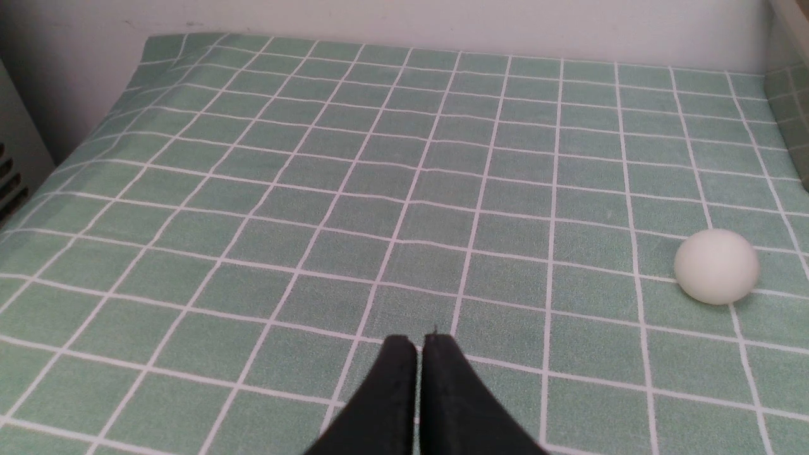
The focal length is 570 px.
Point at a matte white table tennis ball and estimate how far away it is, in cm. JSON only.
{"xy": [717, 269], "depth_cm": 28.1}
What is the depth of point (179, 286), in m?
0.306
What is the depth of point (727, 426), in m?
0.246
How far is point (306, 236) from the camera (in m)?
0.334
